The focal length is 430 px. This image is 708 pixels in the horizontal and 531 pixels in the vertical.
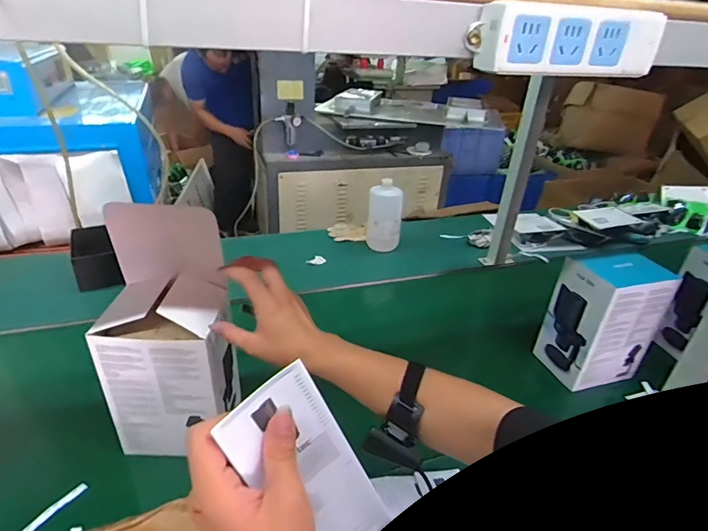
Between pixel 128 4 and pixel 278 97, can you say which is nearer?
pixel 128 4

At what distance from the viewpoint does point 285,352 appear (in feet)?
1.717

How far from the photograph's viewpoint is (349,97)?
101.31 inches

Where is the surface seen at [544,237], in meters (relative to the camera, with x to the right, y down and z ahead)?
(0.611, -0.091, 1.394)

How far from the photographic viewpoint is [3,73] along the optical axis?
123.8 cm

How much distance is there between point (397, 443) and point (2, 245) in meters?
1.452

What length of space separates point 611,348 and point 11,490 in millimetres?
1126

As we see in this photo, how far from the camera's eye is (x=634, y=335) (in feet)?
2.599

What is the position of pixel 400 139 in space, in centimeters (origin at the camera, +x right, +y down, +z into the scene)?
(26.3, -71.6, 246.0)

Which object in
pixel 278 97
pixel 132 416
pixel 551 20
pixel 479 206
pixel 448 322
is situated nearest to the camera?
pixel 551 20

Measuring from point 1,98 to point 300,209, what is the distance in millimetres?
1311

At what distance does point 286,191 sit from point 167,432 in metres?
1.744

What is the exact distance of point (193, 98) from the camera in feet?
8.656

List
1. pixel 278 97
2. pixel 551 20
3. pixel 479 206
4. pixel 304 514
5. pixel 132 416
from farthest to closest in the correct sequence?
pixel 479 206 > pixel 278 97 > pixel 132 416 > pixel 551 20 > pixel 304 514

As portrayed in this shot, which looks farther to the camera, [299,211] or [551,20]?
[299,211]

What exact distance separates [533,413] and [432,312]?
0.338m

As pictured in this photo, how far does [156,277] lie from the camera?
2.061 ft

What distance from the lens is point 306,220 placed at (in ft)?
7.754

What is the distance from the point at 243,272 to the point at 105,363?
22.9 centimetres

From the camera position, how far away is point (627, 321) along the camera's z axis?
76.3cm

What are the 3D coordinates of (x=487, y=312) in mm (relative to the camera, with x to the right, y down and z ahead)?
(337, 119, 1102)

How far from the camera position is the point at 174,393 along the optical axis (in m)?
0.591

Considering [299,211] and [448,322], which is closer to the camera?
[448,322]
